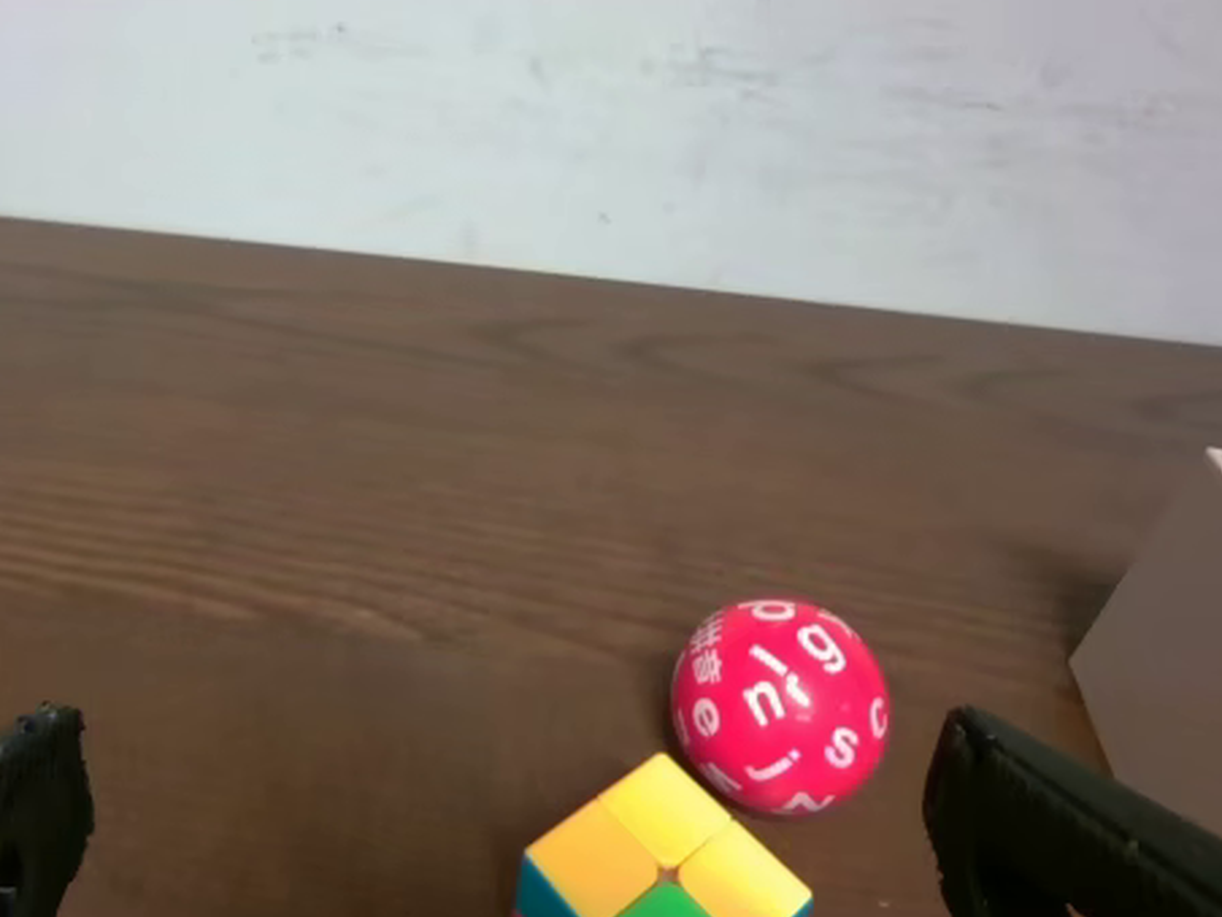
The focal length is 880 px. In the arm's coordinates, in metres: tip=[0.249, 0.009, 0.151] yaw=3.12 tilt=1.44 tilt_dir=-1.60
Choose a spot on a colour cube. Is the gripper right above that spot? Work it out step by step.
Colour cube: at (666, 864)
Where the gripper would land: below the picture
Offset right in the picture ≈ 0.053 m
Offset up in the picture ≈ 0.057 m
Picture right, in the arm's axes = (cos(yaw), sin(yaw)) = (cos(3.12), sin(3.12)) = (-1.000, 0.022)
Picture up, in the arm's axes = (-sin(yaw), cos(yaw)) = (-0.022, -1.000)
Move = offset right · picture right + offset up · picture up = 0.053 · (-1.000, 0.022) + 0.057 · (-0.022, -1.000) = (-0.054, -0.056) m
New position = tip + move = (0.249, 0.009) + (-0.054, -0.056) = (0.195, -0.047) m
Distance to move = √((-0.054)² + (-0.056)²) = 0.078 m
Lined up (within 0.02 m)? 0.078 ≥ 0.02, so no
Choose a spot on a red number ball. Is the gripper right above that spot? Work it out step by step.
Red number ball: at (782, 707)
Where the gripper would land: below the picture
Offset right in the picture ≈ 0.092 m
Offset up in the picture ≈ 0.103 m
Picture right, in the arm's axes = (cos(yaw), sin(yaw)) = (cos(3.12), sin(3.12)) = (-1.000, 0.022)
Picture up, in the arm's axes = (-sin(yaw), cos(yaw)) = (-0.022, -1.000)
Move = offset right · picture right + offset up · picture up = 0.092 · (-1.000, 0.022) + 0.103 · (-0.022, -1.000) = (-0.094, -0.101) m
New position = tip + move = (0.249, 0.009) + (-0.094, -0.101) = (0.155, -0.092) m
Distance to move = √((-0.094)² + (-0.101)²) = 0.138 m
Lined up (within 0.02 m)? 0.138 ≥ 0.02, so no
